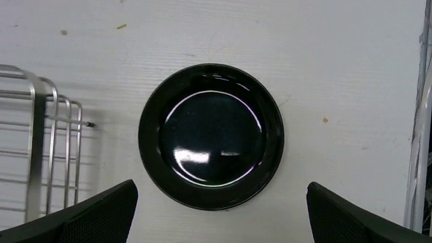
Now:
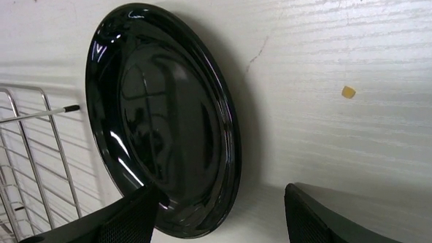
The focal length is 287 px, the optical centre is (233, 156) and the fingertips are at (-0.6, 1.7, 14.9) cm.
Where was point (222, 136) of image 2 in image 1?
[266, 149]
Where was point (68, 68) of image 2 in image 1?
[94, 93]
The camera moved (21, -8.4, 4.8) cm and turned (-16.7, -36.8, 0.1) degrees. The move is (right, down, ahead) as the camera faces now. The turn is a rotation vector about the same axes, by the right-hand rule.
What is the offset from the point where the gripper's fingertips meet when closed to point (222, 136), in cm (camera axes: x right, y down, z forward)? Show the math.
Match in image 1: (266, 149)
Lens distortion: small
Without the rotation = (266, 149) rotated by (16.7, 36.8, -0.1) degrees = (517, 38)
Shift in x = 517 − 222 = 295 px
Pixels from centre = 517 − 233 = 284 px
Depth = (focal length × move right − pixels from centre × move ahead) ÷ shift = (287 × 21 − 284 × 4.8) ÷ 295 = (6027 − 1363.2) ÷ 295 = 4663.8 ÷ 295 = 15.8 cm
Right of the camera = (x − centre x) × depth ÷ focal length = (222 − 233) × 15.8 ÷ 287 = -0.6 cm
Down from the camera = (y − centre y) × depth ÷ focal length = (136 − 156) × 15.8 ÷ 287 = -1.1 cm
Offset = (right, down, depth) − fingertips = (-0.6, -1.1, 15.8) − (-0.6, 1.7, 14.9) = (0.0, -2.8, 0.9) cm
Between the fingers? no
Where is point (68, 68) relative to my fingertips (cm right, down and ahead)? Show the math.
Match in image 1: (94, 93)
Lens distortion: small
Without the rotation = (94, 93) rotated by (16.7, 36.8, -0.1) degrees = (286, 5)
Shift in x = 286 − 68 = 218 px
Pixels from centre = 286 − 233 = 53 px
Depth = (focal length × move right − pixels from centre × move ahead) ÷ shift = (287 × 21 − 53 × 4.8) ÷ 218 = (6027 − 254.4) ÷ 218 = 5772.6 ÷ 218 = 26.5 cm
Right of the camera ≈ -15.5 cm
Down from the camera ≈ -8.2 cm
Offset = (right, down, depth) − fingertips = (-15.5, -8.2, 26.5) − (-0.6, 1.7, 14.9) = (-14.9, -9.9, 11.6) cm
Between the fingers? no
